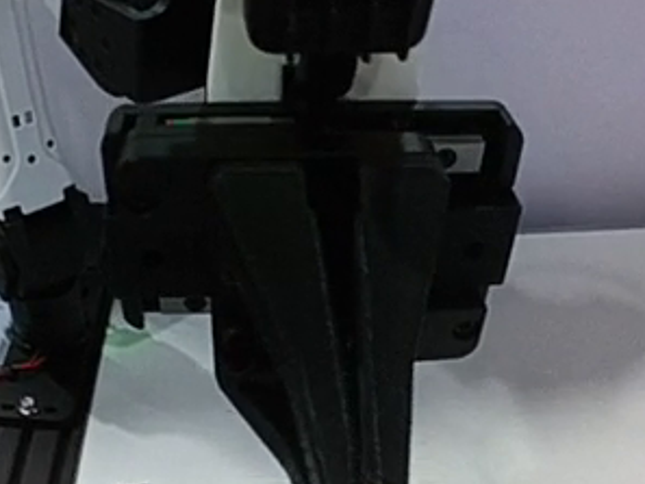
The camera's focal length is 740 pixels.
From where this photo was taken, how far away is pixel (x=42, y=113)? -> 48.4 cm
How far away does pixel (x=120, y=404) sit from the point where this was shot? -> 56.2 cm
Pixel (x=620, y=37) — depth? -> 73.6 cm
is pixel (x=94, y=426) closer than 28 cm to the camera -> no
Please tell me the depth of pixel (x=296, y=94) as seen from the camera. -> 18.0 cm
